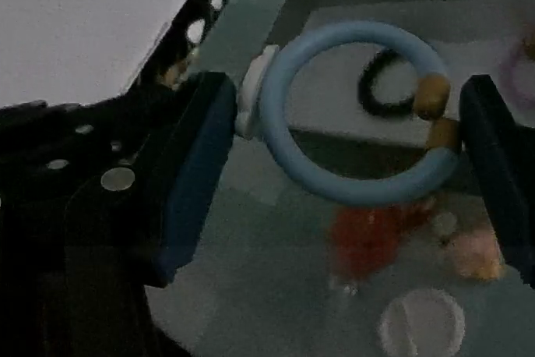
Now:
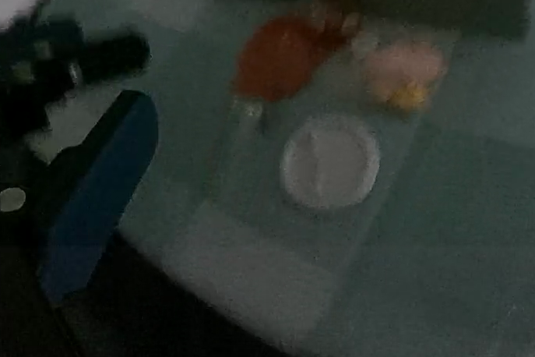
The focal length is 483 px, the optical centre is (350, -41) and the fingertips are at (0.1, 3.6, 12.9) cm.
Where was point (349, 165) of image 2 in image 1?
[439, 330]
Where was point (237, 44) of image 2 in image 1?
[324, 220]
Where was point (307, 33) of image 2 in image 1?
[392, 215]
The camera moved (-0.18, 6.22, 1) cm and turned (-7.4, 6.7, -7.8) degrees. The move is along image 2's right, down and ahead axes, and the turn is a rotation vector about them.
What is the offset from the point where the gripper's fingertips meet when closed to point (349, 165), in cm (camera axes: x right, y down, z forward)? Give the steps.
Match in image 1: (439, 330)
Lens distortion: too large to triangulate
Estimated depth ≈ 17.6 cm
Right of the camera ≈ 0.0 cm
Down from the camera ≈ 8.0 cm
From the fingertips = (right, down, depth) - fingertips = (0.0, 8.0, 17.6) - (0.1, 3.6, 12.9) = (-0.1, 4.4, 4.7) cm
If I closed now, would that point be between the fingertips? no
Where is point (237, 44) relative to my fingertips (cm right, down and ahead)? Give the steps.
Match in image 1: (324, 220)
Lens distortion: too large to triangulate
Estimated depth ≈ 23.6 cm
Right of the camera ≈ -5.7 cm
Down from the camera ≈ 4.3 cm
From the fingertips = (right, down, depth) - fingertips = (-5.7, 4.3, 23.6) - (0.1, 3.6, 12.9) = (-5.8, 0.7, 10.7) cm
If I closed now, would that point be between the fingertips? no
